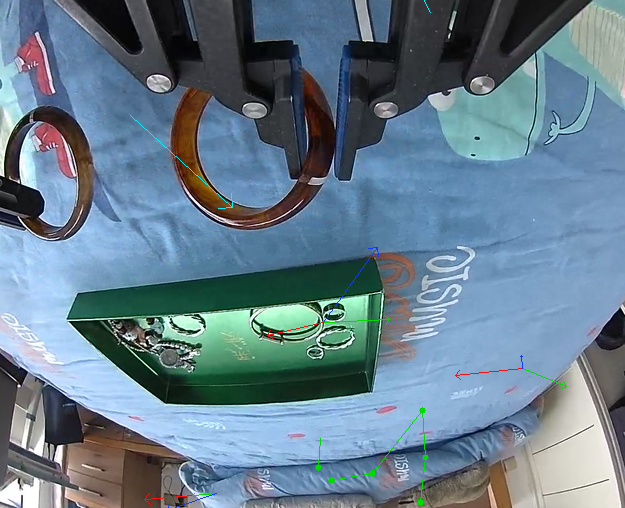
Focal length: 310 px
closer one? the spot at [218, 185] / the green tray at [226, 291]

the spot at [218, 185]

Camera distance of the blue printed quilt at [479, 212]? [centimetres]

22.5 cm

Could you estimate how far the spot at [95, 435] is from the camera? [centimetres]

124.1 cm

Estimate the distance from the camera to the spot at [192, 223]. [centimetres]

20.9 cm

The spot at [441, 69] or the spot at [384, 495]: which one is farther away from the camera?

the spot at [384, 495]

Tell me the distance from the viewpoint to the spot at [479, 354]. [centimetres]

42.0 cm

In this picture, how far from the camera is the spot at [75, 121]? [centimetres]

11.1 cm

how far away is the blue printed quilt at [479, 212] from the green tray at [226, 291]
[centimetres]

21.2 cm

